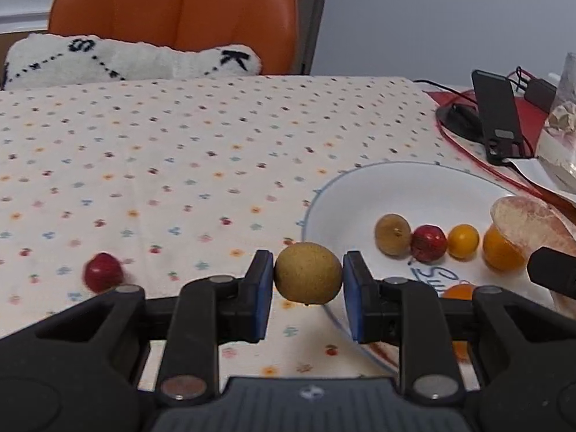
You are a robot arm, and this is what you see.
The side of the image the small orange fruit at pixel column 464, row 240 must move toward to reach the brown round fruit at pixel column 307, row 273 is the left.
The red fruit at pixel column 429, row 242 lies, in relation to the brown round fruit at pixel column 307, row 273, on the right side of it in the image.
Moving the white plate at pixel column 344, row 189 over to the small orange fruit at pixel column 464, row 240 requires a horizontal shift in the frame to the right.
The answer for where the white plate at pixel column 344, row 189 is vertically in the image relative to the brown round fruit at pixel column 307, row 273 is up.
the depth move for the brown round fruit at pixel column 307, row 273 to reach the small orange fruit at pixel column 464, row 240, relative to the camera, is farther
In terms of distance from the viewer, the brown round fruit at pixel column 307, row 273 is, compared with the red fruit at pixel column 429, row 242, closer.
